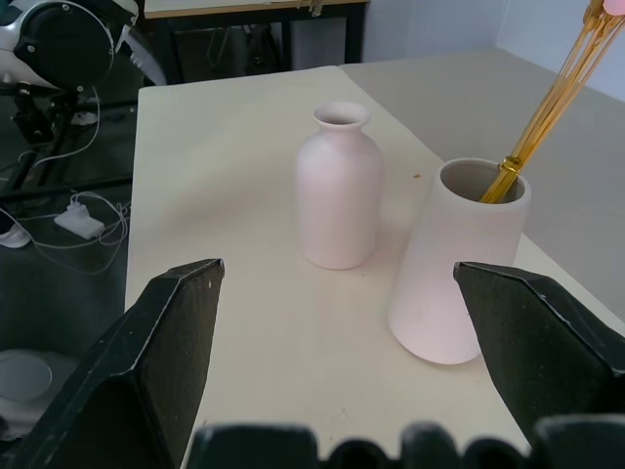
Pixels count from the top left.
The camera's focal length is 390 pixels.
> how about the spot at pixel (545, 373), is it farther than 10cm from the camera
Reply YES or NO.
NO
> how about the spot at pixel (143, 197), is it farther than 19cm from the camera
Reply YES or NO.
YES
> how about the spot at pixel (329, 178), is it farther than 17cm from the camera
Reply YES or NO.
YES
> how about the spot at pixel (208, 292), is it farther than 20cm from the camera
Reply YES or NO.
NO
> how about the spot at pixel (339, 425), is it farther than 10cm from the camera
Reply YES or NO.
YES
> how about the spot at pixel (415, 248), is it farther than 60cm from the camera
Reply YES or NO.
NO
